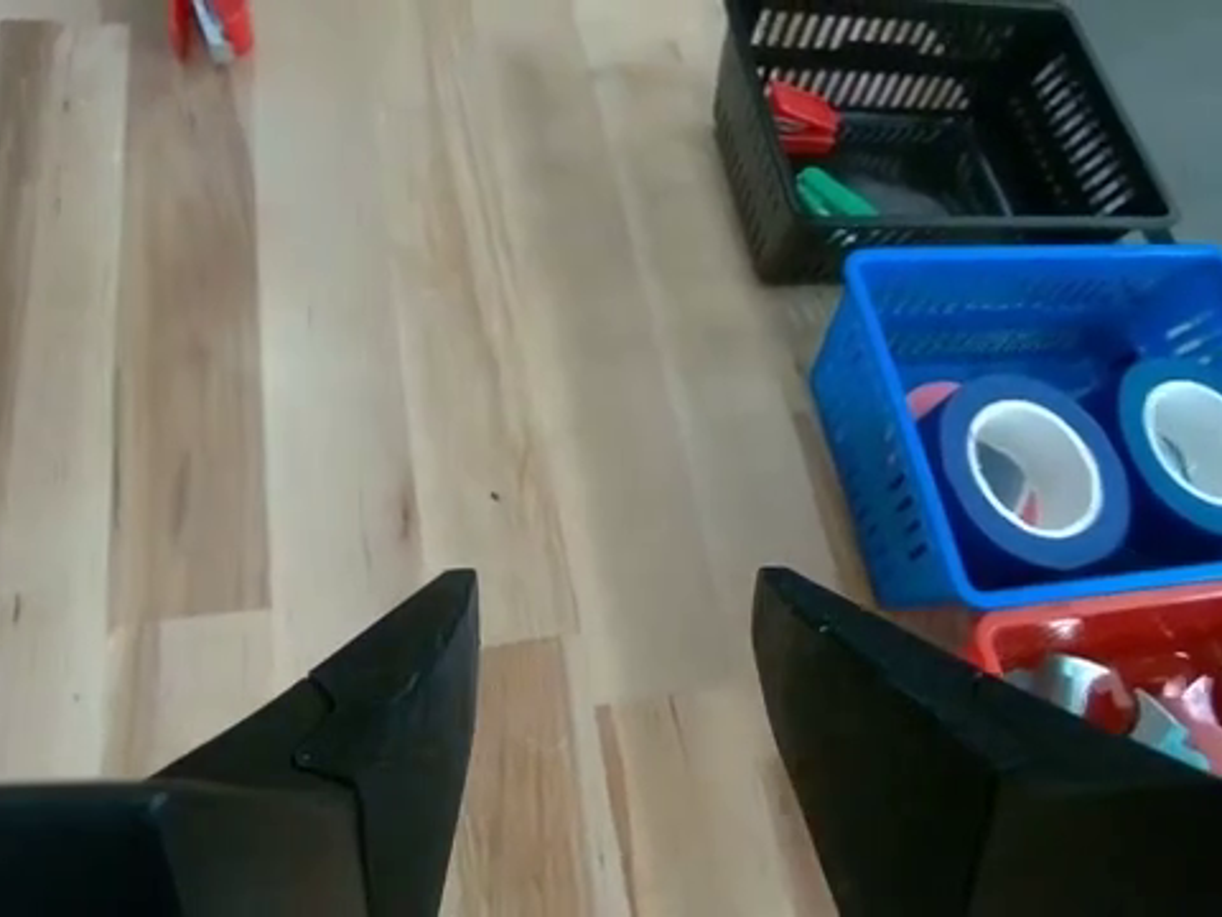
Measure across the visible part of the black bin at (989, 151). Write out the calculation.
Physical span ~ 15.5 cm
Edges: (719, 141), (1136, 141)
Span in the image = 1136 - 719 = 417 px
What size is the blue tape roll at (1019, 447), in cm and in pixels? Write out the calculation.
Physical span ~ 6.2 cm
Edges: (996, 375), (1064, 575)
Span in the image = sqrt((1064 - 996)**2 + (575 - 375)**2) = 211 px
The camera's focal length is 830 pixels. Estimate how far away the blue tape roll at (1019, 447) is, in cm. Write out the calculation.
Distance = focal length * physical span / span in the image = 830 * 6.2 / 211 = 24.4 cm
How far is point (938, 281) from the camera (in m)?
0.268
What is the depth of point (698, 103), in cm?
34.8
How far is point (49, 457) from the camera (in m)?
0.238
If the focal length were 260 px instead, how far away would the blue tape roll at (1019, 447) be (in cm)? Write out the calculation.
Distance = focal length * physical span / span in the image = 260 * 6.2 / 211 = 7.6 cm
